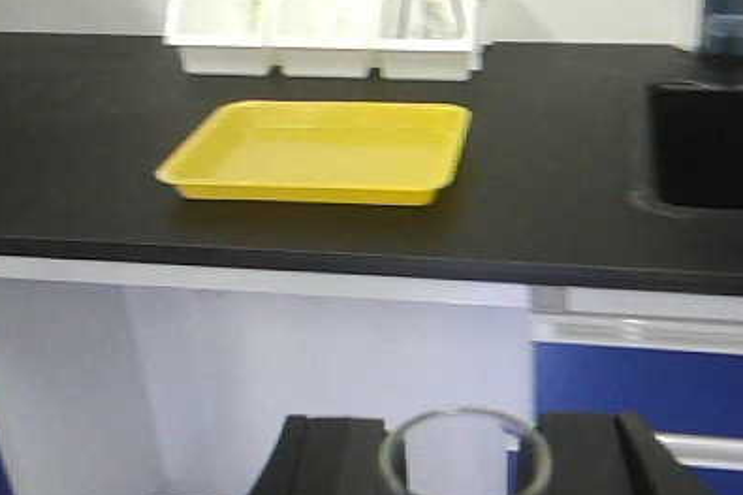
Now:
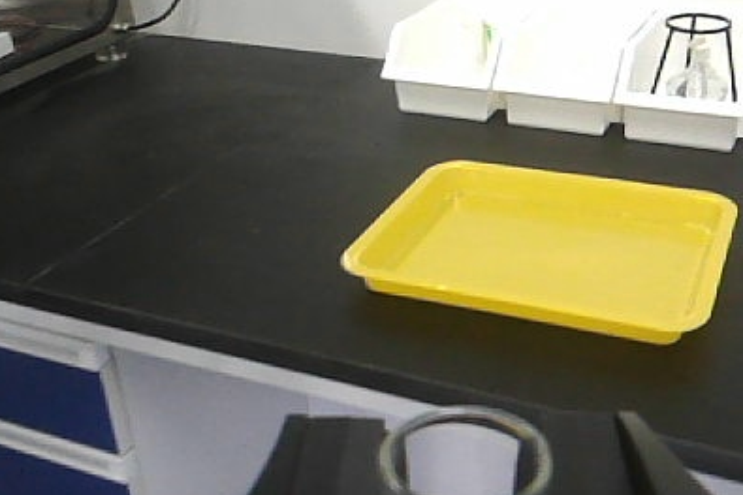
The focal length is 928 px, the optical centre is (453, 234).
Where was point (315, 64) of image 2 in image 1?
[100, 44]
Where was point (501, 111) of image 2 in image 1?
[276, 67]
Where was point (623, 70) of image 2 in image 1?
[374, 22]
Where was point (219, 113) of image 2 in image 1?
[16, 88]
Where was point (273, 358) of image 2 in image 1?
[111, 253]
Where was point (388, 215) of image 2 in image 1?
[192, 142]
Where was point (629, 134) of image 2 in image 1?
[385, 75]
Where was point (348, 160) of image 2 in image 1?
[148, 113]
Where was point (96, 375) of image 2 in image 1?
out of view
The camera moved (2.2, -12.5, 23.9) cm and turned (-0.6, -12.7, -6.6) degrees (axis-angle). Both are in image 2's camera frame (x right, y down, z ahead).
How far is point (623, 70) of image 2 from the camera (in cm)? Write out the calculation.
Same point in image 1: (374, 22)
Lens distortion: small
Corrected for the turn = (374, 22) rotated by (0.6, 12.7, 6.6) degrees = (606, 14)
Parallax in y = 14 − 70 = -56 px
Pixels from centre = 14 − 234 = -220 px
Depth = (focal length × move down − pixels from centre × move ahead) ÷ parallax = (928 × (-12.5) − (-220) × 23.9) ÷ (-56) = (-11600 − (-5258)) ÷ (-56) = -6342 ÷ (-56) = 113.2 cm
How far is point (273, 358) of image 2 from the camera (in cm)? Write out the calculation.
Same point in image 1: (111, 253)
Lens distortion: small
Corrected for the turn = (111, 253) rotated by (0.6, 12.7, 6.6) degrees = (331, 217)
Parallax in y = 217 − 358 = -141 px
Pixels from centre = 217 − 234 = -17 px
Depth = (focal length × move down − pixels from centre × move ahead) ÷ parallax = (928 × (-12.5) − (-17) × 23.9) ÷ (-141) = (-11600 − (-406.3)) ÷ (-141) = -11193.7 ÷ (-141) = 79.4 cm
